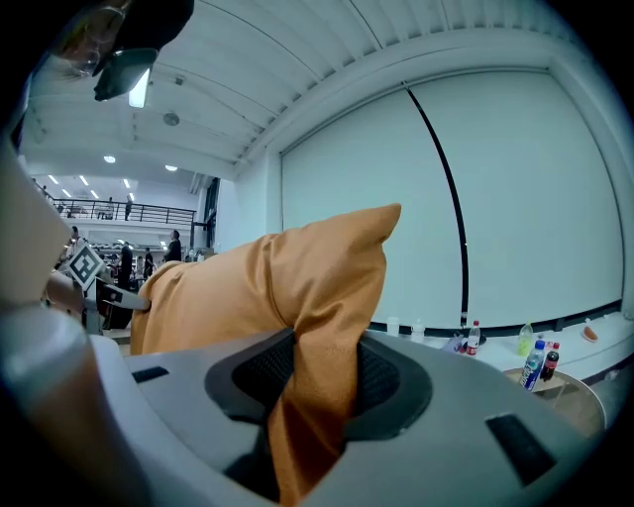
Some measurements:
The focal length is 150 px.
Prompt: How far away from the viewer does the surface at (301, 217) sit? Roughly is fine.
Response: 63 inches.

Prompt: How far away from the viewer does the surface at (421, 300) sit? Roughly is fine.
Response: 35 inches.

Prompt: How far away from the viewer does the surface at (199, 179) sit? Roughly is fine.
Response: 204 inches.

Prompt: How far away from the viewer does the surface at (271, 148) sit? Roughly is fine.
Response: 70 inches.

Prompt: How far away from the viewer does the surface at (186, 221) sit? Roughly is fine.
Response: 227 inches.

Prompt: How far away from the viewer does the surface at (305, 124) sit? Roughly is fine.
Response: 56 inches.

